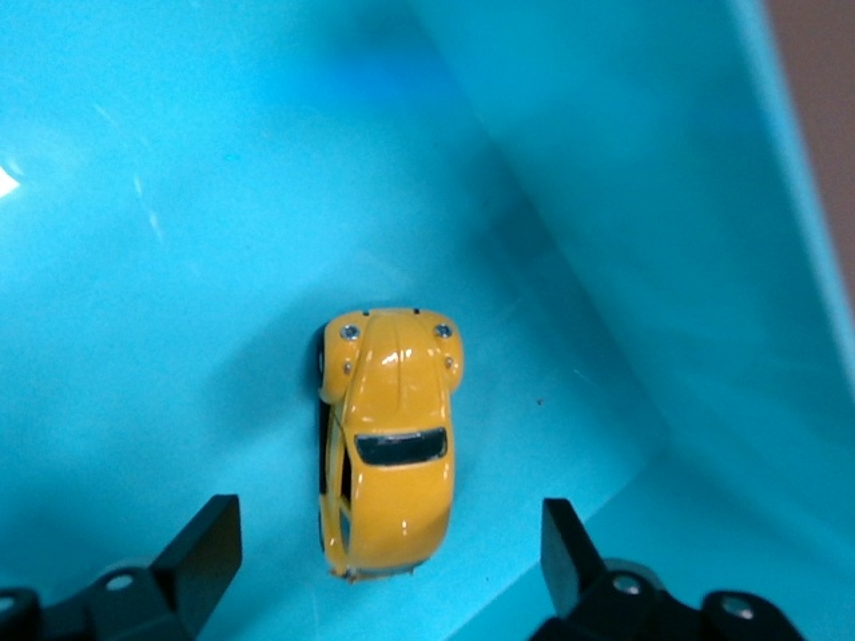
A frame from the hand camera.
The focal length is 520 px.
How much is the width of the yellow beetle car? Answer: 5.0 cm
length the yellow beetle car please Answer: 9.7 cm
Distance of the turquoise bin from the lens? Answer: 16.7 cm
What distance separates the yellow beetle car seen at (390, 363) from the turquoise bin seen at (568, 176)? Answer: 8.5 cm
